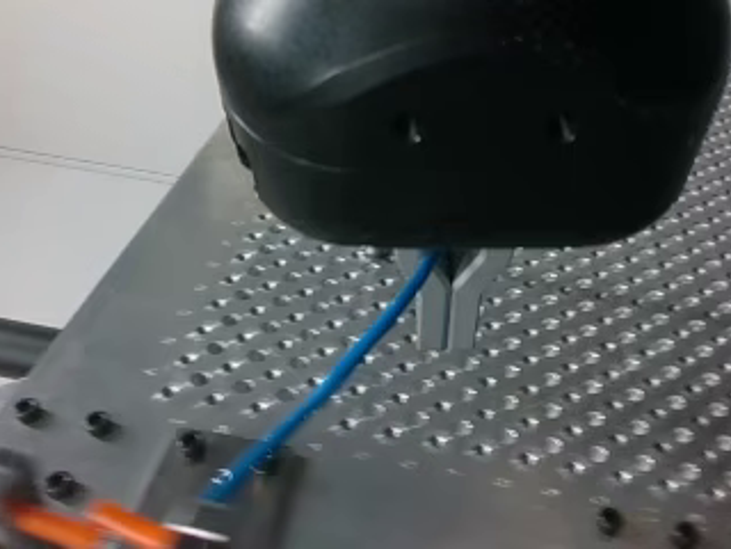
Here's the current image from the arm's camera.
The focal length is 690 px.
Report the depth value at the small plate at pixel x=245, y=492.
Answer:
About 0.270 metres
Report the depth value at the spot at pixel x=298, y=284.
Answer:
About 0.373 metres
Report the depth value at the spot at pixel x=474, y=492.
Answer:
About 0.282 metres
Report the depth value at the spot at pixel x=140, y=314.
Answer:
About 0.347 metres
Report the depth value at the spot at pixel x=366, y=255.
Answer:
About 0.399 metres
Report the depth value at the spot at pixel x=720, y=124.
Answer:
About 0.564 metres
